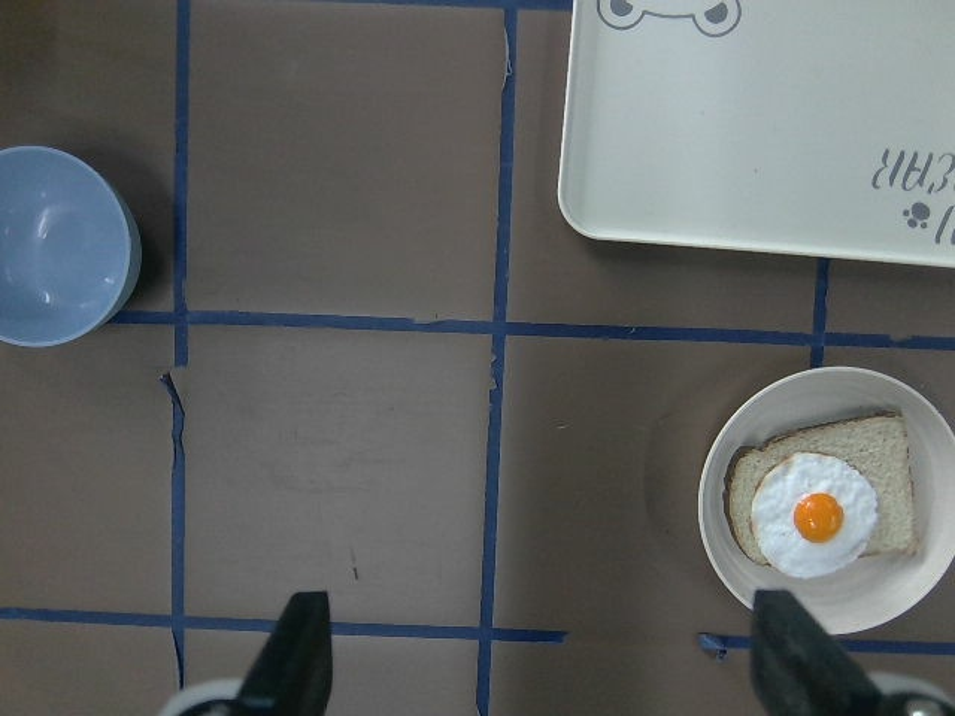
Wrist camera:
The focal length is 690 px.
> How far ahead of your fingertips is the fried egg near (x=813, y=515), counting only the way the gripper faces (centimetres)? Digits only.
33.0
> Straight-line distance, gripper fingertips to the bread near (x=870, y=443) (centimetres)? Digits only.
44.0
> How far must the arm move sideways so the gripper is aligned with the fried egg near (x=813, y=515) (centimetres)? Digits only. Positive means right.
+22.4
